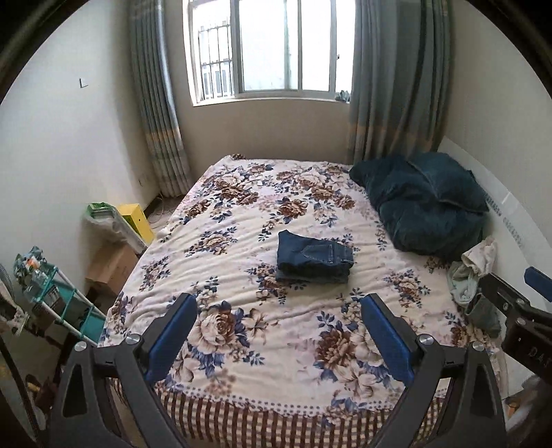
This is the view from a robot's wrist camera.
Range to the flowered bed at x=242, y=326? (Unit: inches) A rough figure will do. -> About 26 inches
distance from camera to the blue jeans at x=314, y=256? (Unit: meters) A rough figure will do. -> About 0.75 meters
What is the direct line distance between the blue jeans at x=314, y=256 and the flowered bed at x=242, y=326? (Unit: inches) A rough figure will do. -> About 14 inches
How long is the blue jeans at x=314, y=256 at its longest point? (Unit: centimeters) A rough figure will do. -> About 28 centimeters
